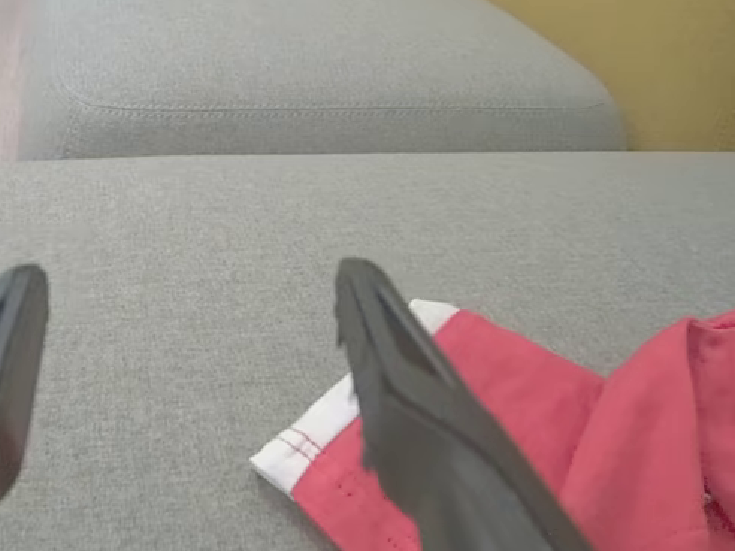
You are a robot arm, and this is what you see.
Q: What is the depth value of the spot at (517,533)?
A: about 7.1 centimeters
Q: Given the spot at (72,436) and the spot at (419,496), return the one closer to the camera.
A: the spot at (419,496)
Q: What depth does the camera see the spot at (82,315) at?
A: about 28.9 centimeters
